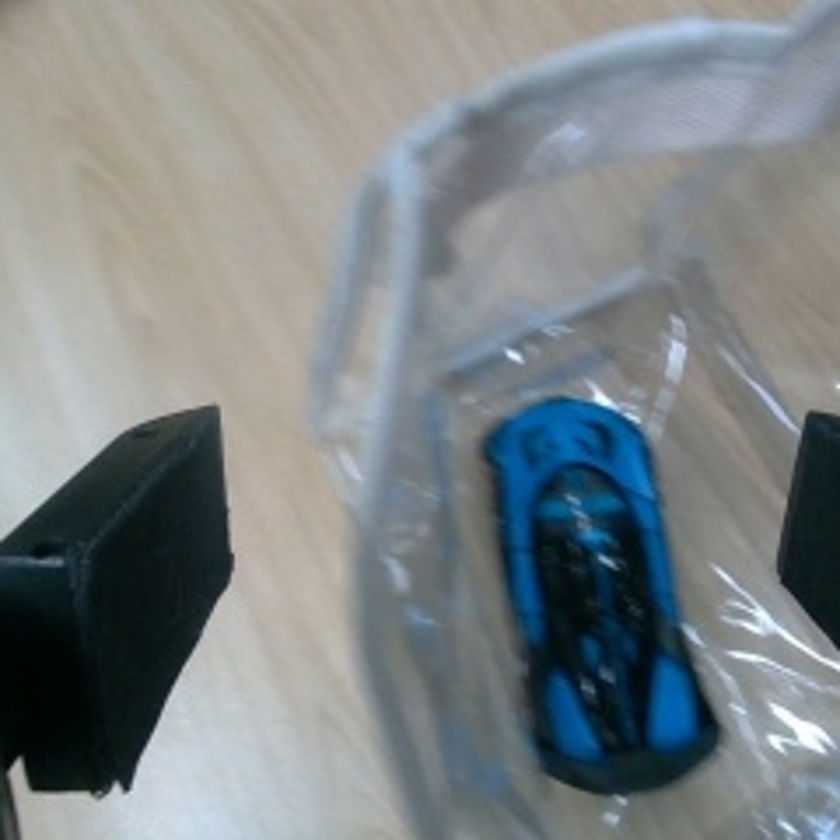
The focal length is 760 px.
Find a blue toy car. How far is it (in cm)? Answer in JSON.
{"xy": [600, 596], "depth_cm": 29.1}
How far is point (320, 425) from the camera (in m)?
0.33
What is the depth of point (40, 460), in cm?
32.4
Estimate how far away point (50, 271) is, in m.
0.35
